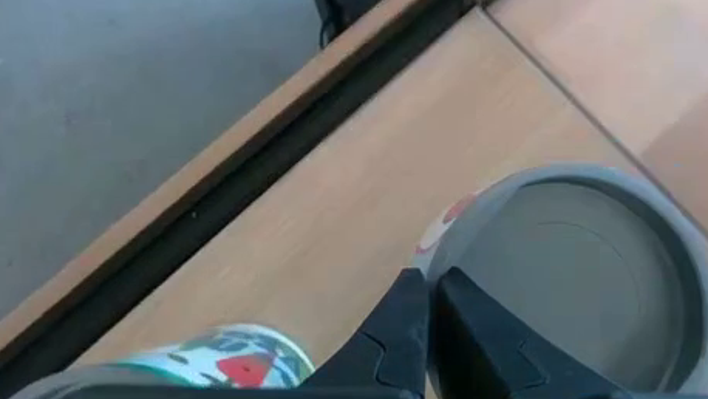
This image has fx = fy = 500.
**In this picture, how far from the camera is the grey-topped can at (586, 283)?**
approximately 10.7 centimeters

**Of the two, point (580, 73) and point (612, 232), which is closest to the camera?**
point (612, 232)

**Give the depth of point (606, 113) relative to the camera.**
approximately 22.8 centimeters

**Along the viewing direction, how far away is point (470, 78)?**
approximately 19.3 centimeters

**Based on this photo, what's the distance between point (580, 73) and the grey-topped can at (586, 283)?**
approximately 15.8 centimeters

